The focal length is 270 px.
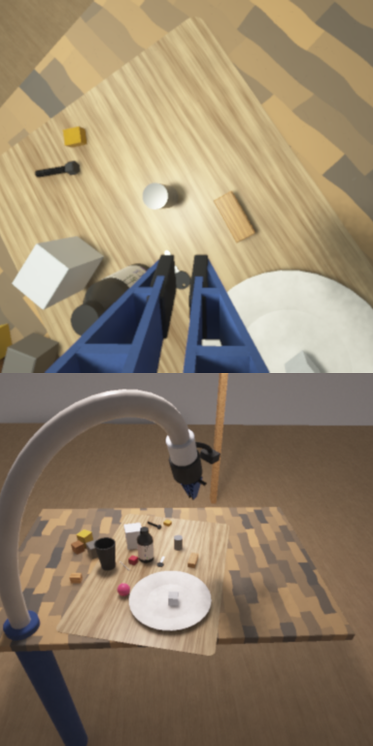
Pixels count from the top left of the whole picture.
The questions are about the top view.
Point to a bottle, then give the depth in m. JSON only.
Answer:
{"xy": [105, 296], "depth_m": 0.291}

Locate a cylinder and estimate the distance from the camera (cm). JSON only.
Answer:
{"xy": [159, 196], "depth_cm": 34.0}

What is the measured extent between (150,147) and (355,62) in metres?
0.299

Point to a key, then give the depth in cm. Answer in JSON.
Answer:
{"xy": [181, 278], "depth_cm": 37.3}

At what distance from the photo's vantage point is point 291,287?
0.328 meters

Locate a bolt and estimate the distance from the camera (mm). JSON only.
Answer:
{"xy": [69, 168], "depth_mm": 407}

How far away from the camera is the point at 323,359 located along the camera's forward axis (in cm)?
32.2

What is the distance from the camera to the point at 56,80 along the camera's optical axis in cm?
44.6

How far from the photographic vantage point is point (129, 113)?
16.14 inches

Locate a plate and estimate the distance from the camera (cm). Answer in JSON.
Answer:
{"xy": [313, 325], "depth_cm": 32.7}

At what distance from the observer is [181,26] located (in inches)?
15.66

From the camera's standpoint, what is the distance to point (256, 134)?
1.188ft

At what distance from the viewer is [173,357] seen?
1.223 feet

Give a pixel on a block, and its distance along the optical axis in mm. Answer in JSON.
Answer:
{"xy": [234, 217], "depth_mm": 342}

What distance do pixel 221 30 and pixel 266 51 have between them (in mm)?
73

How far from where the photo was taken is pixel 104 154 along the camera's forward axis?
41.6cm

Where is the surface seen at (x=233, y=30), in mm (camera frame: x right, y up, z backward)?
(68, 223, -380)

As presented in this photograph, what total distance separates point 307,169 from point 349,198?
0.064 m

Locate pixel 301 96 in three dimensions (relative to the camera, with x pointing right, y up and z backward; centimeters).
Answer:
(15.6, 12.1, -35.1)
